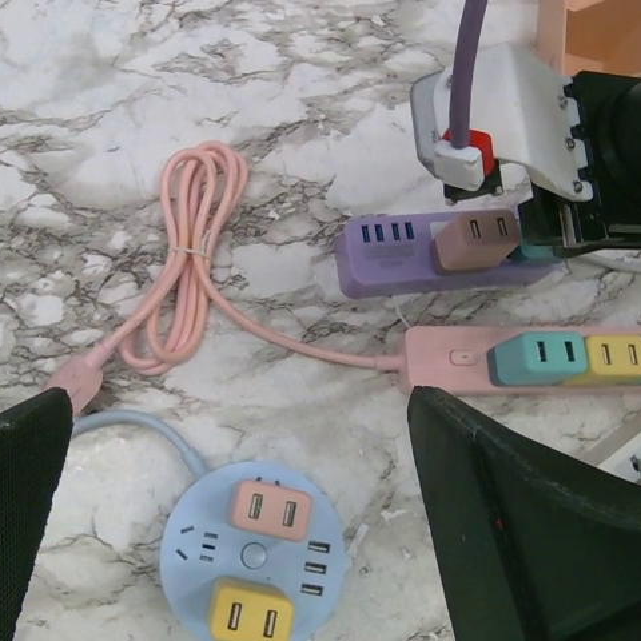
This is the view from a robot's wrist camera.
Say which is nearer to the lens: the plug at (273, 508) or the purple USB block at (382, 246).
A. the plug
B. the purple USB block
A. the plug
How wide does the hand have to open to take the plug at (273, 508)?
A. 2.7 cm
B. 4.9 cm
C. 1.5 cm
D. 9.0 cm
A. 2.7 cm
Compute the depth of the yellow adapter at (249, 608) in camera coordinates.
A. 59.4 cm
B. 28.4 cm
B. 28.4 cm
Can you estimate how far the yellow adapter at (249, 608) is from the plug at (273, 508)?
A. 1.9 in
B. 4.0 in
A. 1.9 in
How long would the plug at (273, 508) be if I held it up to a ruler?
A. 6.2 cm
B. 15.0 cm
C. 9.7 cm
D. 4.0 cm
D. 4.0 cm
